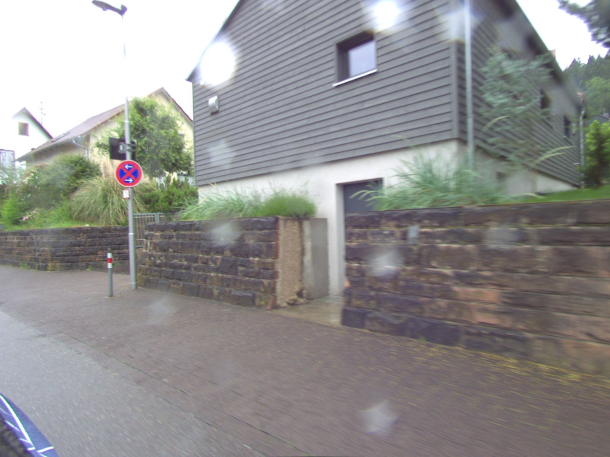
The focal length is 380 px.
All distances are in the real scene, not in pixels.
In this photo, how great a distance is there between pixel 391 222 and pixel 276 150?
12.9 ft

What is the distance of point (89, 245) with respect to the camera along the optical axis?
13.6m

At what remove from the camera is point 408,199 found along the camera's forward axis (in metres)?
4.97

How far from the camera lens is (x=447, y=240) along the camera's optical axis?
4058mm

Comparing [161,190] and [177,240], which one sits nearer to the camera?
[177,240]

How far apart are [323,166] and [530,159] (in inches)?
140

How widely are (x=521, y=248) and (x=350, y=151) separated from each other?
3.60 m

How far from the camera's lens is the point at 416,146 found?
5.71m

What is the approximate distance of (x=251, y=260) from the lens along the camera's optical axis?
20.4 feet

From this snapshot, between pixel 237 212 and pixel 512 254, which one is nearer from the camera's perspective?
pixel 512 254

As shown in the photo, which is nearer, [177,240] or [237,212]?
[237,212]

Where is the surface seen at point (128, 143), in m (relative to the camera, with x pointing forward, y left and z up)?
(18.78, 8.59, 4.02)

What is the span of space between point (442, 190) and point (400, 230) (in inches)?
32.3

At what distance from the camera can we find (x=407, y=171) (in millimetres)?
5822

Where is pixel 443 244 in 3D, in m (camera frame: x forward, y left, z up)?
(4.13, -1.52, -0.17)

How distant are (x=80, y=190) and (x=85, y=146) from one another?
845 cm

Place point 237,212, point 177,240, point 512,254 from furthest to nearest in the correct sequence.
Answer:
point 177,240, point 237,212, point 512,254

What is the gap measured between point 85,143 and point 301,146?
20.1m

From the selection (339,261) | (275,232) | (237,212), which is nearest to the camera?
(275,232)

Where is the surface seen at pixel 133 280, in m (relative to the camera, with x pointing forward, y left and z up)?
(10.09, 4.49, -1.34)

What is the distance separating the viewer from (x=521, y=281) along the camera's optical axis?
3516 millimetres

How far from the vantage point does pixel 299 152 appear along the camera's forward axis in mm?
7295

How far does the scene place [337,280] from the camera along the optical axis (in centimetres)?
683
